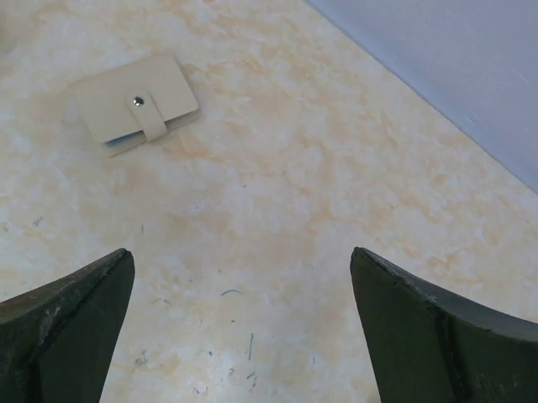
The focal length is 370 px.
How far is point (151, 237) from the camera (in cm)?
34.5
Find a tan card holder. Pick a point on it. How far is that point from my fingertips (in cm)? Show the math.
Where the fingertips would meet: pixel (241, 254), depth ~ 14.9 cm
Tan card holder: pixel (136, 101), depth ~ 34.6 cm
Ahead = object depth - fingertip depth = 34.6 - 14.9 = 19.7 cm
Right of the fingertips ~ -10.6 cm
Down from the fingertips ~ -11.9 cm
Straight-line distance = sqrt(ahead**2 + right**2 + down**2) = sqrt(19.7**2 + (-10.6)**2 + (-11.9)**2) = 25.3 cm
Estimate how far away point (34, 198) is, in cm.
32.6
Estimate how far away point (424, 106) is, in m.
0.466
